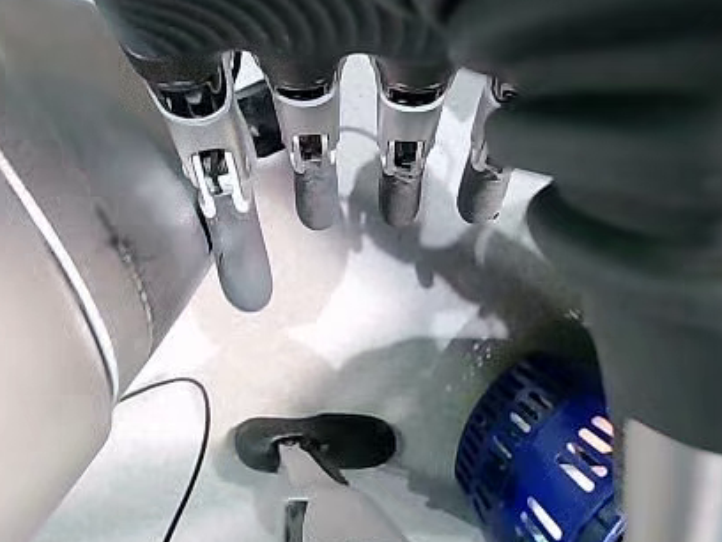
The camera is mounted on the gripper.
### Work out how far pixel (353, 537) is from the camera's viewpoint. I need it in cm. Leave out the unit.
38.3

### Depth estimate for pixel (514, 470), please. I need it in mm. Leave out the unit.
493

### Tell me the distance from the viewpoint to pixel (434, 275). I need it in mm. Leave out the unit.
633

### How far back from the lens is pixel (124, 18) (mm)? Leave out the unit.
80

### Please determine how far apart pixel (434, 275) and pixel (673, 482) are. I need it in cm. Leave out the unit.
56.3

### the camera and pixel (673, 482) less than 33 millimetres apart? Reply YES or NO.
NO

